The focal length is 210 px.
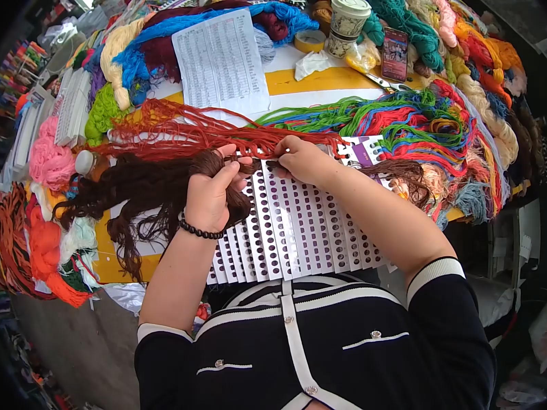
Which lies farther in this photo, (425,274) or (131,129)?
(131,129)

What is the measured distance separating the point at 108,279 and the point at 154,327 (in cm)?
33.5

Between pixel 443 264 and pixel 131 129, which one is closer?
pixel 443 264

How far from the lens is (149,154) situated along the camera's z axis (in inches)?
18.13

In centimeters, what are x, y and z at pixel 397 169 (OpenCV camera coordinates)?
(23.6, -6.8, 35.2)

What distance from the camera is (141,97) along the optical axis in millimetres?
463

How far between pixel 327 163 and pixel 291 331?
23.6 cm

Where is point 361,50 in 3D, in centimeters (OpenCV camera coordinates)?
(21.6, -39.4, 39.5)

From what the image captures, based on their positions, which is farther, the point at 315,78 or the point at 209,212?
the point at 315,78

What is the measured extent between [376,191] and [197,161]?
0.880 feet

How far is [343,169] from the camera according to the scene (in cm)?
29.1

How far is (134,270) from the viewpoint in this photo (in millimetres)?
424

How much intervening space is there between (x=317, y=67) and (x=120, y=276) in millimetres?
744

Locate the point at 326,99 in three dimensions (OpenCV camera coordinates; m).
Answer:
(0.123, -0.251, 0.448)

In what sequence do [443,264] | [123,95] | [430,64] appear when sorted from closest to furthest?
[443,264], [430,64], [123,95]

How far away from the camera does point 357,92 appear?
0.444m

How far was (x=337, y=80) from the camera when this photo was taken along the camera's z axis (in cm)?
45.2

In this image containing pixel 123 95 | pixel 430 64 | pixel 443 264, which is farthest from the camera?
pixel 123 95

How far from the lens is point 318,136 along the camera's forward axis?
391 mm

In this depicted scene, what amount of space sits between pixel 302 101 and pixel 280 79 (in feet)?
0.285

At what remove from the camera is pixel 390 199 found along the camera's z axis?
10.52 inches

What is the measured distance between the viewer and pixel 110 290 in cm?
79.6

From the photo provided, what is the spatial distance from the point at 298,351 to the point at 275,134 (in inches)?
15.03
